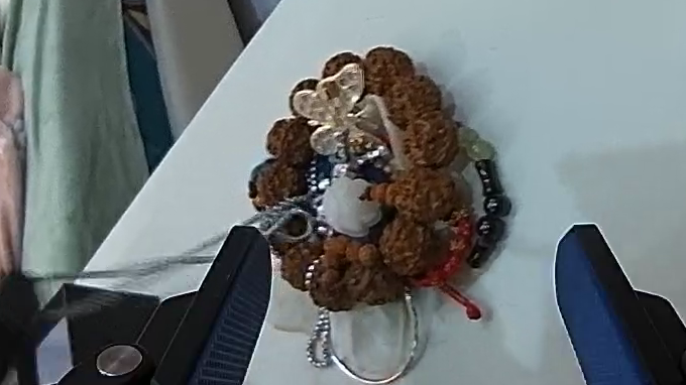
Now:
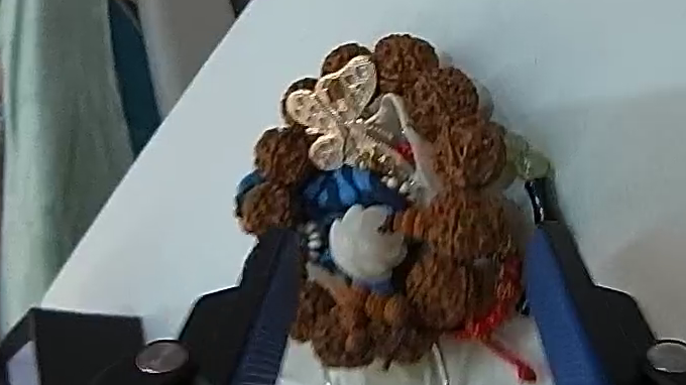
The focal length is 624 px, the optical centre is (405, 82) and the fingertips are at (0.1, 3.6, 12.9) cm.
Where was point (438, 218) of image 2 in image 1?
[402, 187]
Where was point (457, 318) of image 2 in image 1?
[417, 267]
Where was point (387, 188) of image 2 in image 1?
[374, 168]
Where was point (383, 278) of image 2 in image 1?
[362, 234]
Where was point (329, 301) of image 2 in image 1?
[319, 250]
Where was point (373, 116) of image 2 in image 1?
[361, 111]
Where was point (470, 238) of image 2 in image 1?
[425, 203]
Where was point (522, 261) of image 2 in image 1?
[472, 225]
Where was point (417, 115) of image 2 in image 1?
[393, 110]
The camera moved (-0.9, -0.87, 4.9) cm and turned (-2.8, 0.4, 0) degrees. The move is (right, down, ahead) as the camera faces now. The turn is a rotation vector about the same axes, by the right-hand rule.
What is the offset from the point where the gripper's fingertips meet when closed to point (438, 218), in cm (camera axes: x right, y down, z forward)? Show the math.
Match in image 1: (402, 187)
Lens distortion: small
With the camera's turn undone = (402, 187) rotated by (2.8, -0.4, 0) degrees = (398, 156)
Parallax in y = 156 − 218 = -62 px
Pixels from centre = 156 − 82 = 74 px
Depth = (focal length × move down − pixels from centre × move ahead) ÷ parallax = (624 × (-0.87) − 74 × 4.9) ÷ (-62) = (-542.88 − 362.6) ÷ (-62) = -905.48 ÷ (-62) = 14.6 cm
Right of the camera = (x − centre x) × depth ÷ focal length = (438 − 405) × 14.6 ÷ 624 = 0.8 cm
Down from the camera = (y − centre y) × depth ÷ focal length = (218 − 82) × 14.6 ÷ 624 = 3.2 cm
Offset = (right, down, depth) − fingertips = (0.8, 3.2, 14.6) − (0.1, 3.6, 12.9) = (0.7, -0.4, 1.7) cm
Is that point where the fingertips would close? no
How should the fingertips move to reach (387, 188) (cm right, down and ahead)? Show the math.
Match in image 1: (374, 168)
Lens distortion: small
With the camera's turn undone = (374, 168) rotated by (2.8, -0.4, 0) degrees = (370, 137)
Parallax in y = 137 − 188 = -51 px
Pixels from centre = 137 − 82 = 55 px
Depth = (focal length × move down − pixels from centre × move ahead) ÷ parallax = (624 × (-0.87) − 55 × 4.9) ÷ (-51) = (-542.88 − 269.5) ÷ (-51) = -812.38 ÷ (-51) = 15.9 cm
Right of the camera = (x − centre x) × depth ÷ focal length = (387 − 405) × 15.9 ÷ 624 = -0.5 cm
Down from the camera = (y − centre y) × depth ÷ focal length = (188 − 82) × 15.9 ÷ 624 = 2.7 cm
Offset = (right, down, depth) − fingertips = (-0.5, 2.7, 15.9) − (0.1, 3.6, 12.9) = (-0.6, -0.9, 3.0) cm
Is that point where the fingertips would close? no
